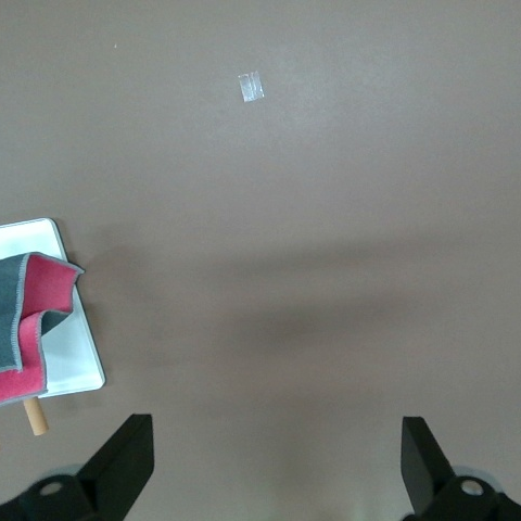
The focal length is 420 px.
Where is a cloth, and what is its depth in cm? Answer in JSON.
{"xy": [14, 375], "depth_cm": 46.0}
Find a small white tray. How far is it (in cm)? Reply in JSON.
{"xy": [75, 369], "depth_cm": 57.8}
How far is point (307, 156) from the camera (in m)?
0.511
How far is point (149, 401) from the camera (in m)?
0.594
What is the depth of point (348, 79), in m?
0.489
